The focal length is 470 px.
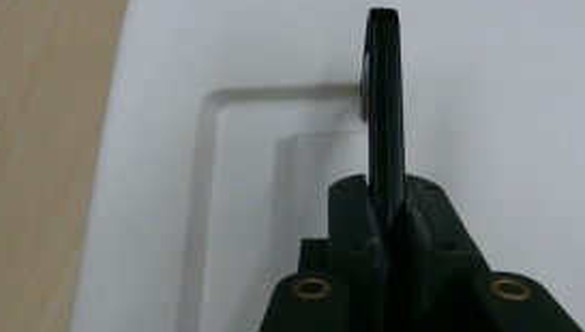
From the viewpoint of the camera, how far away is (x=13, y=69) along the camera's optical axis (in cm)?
43.7

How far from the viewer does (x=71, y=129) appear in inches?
15.95

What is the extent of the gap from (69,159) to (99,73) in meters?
0.078

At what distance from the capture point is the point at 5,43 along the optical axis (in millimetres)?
448

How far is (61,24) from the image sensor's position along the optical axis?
443 millimetres

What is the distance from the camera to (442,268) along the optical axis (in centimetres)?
7.0

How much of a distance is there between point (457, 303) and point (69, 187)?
0.376 meters

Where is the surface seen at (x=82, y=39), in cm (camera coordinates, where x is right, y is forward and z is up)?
(-18.3, 43.3, 11.1)

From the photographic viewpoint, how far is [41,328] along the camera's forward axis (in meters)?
0.354

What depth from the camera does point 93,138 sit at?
398 millimetres

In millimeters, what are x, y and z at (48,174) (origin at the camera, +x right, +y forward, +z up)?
(-195, 395, -7)

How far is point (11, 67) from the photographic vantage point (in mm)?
438

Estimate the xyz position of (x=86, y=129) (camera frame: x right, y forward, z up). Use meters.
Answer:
(-0.167, 0.402, 0.029)

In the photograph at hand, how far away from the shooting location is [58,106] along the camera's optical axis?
416 mm
